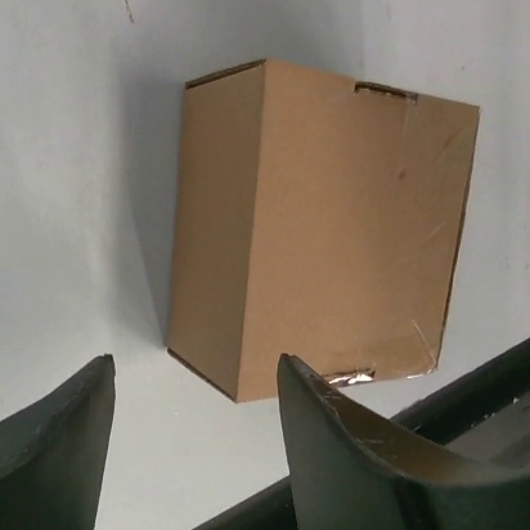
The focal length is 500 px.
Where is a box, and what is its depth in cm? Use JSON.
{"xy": [319, 216], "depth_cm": 17.2}
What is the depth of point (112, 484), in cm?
22.7
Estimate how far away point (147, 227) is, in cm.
20.7
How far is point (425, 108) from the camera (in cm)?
18.3
